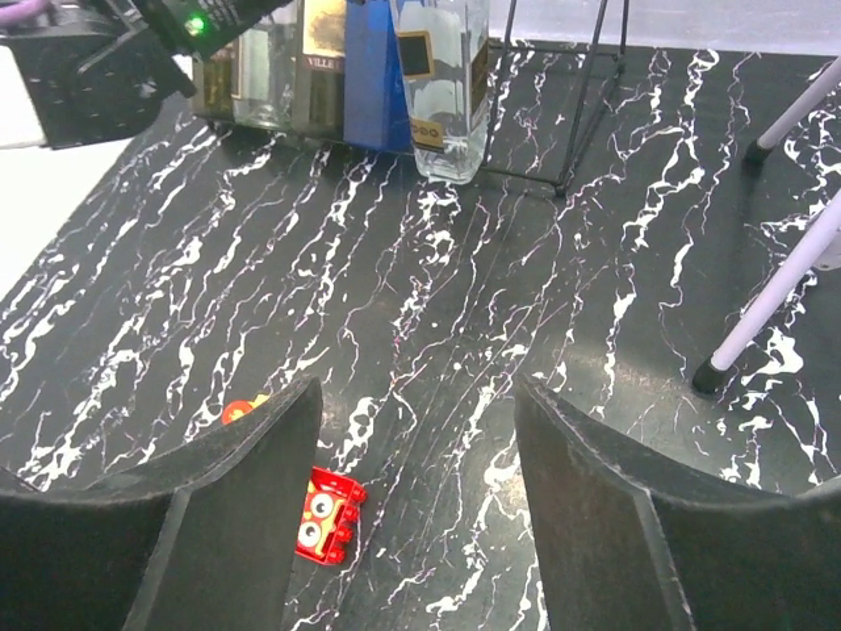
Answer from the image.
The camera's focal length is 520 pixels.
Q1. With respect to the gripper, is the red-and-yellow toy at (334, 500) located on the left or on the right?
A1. The answer is left.

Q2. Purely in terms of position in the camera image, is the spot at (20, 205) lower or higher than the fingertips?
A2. In the camera image, the spot at (20, 205) appears higher than the fingertips.

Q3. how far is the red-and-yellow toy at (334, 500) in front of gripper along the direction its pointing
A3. Around 73 mm forward.

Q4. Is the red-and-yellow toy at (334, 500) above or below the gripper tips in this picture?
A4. In the picture, the red-and-yellow toy at (334, 500) is below the gripper tips.

